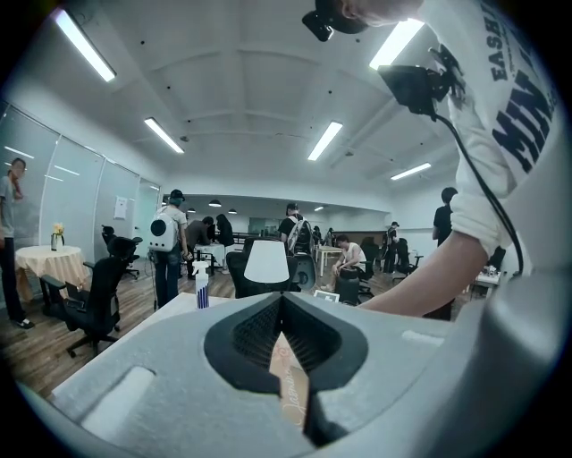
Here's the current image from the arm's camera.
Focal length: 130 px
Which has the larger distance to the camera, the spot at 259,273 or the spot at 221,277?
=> The spot at 221,277 is the more distant one.
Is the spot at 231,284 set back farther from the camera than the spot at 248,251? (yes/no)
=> Yes
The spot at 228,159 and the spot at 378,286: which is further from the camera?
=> It would be the spot at 228,159.
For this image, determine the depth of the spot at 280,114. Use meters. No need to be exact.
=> 2.5 meters.
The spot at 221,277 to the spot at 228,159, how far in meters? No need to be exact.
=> I'd say 3.4 meters.
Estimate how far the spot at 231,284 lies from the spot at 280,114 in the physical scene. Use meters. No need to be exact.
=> About 3.9 meters, straight-line.
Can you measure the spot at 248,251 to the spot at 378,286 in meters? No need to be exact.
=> I get 3.3 meters.
